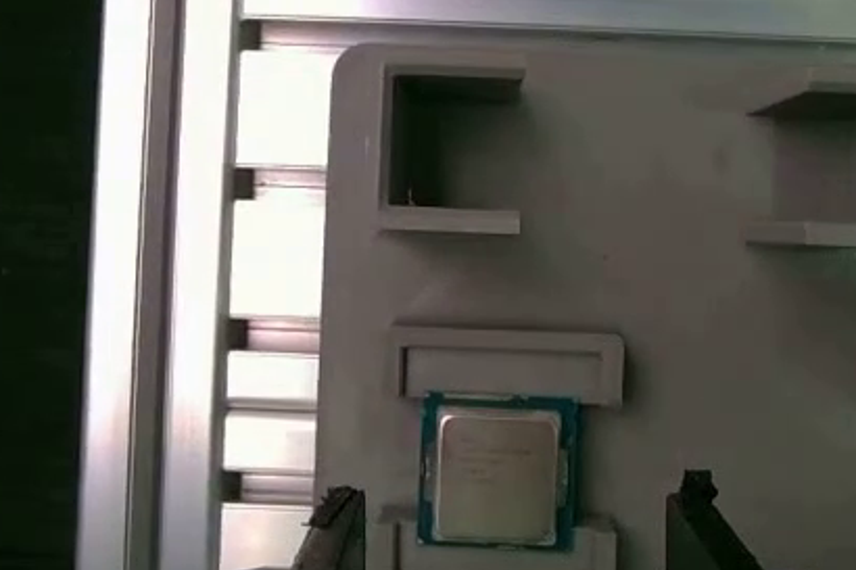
The estimated depth of the chip from the camera is 19.8 centimetres.
From the image, the width of the chip is estimated at 3.7 centimetres.
